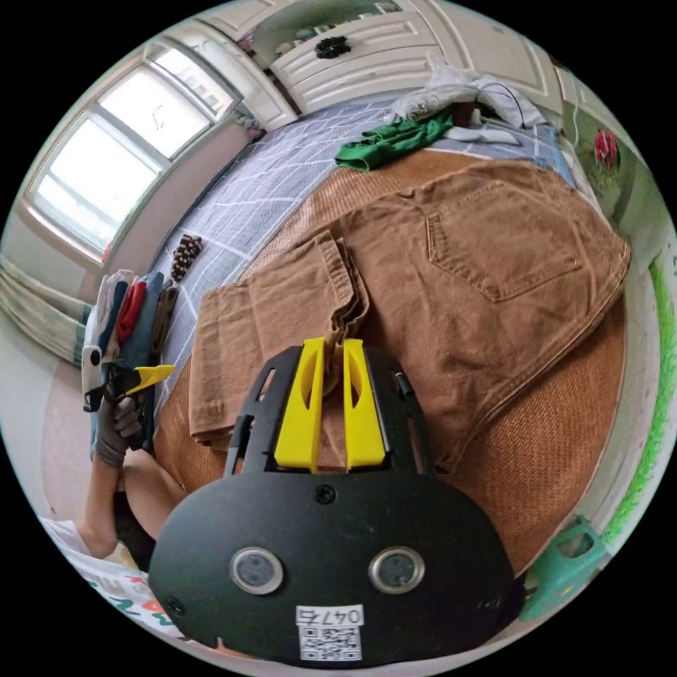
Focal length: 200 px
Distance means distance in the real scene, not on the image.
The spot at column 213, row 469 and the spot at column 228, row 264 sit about forty-eight centimetres from each other.
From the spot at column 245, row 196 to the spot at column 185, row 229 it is seventy-four centimetres.
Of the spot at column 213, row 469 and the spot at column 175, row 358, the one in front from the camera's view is the spot at column 213, row 469.
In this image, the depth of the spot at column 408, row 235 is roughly twenty-four centimetres.
